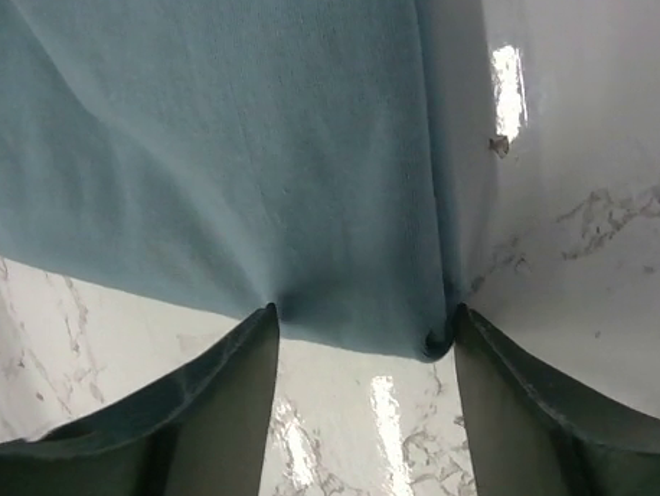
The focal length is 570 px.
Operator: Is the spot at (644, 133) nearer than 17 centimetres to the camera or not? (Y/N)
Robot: Y
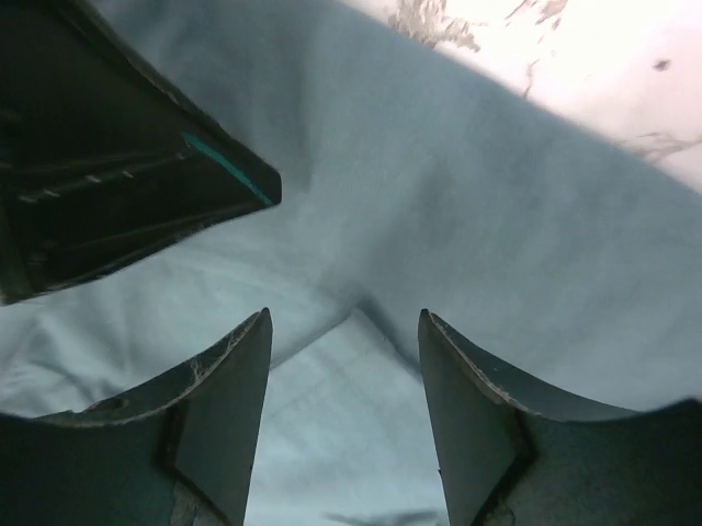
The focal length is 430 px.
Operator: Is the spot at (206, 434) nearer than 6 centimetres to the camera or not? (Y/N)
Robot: N
